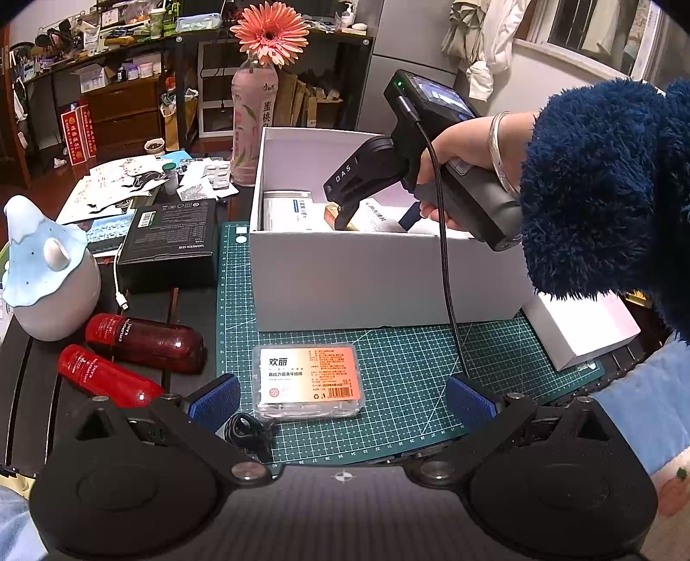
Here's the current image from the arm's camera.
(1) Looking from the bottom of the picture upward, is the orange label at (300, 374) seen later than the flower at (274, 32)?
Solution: no
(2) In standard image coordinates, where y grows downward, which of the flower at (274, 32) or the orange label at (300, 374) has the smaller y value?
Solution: the flower
